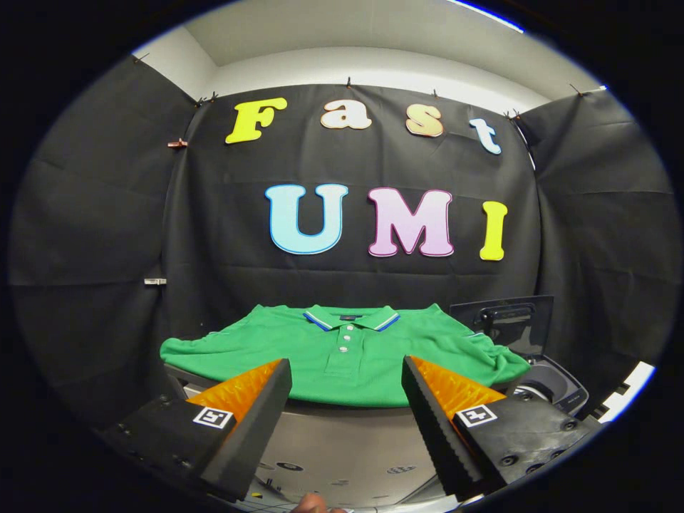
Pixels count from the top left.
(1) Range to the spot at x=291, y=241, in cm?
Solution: Approximately 89.3 cm.
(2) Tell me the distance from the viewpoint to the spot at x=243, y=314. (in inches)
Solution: I'd say 35.2 in.
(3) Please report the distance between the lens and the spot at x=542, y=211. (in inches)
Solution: About 35.3 in from the camera.
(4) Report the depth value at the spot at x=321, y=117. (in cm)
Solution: Looks like 91.0 cm.
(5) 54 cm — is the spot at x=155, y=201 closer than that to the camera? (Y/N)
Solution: N
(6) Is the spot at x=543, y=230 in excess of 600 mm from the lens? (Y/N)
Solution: Y
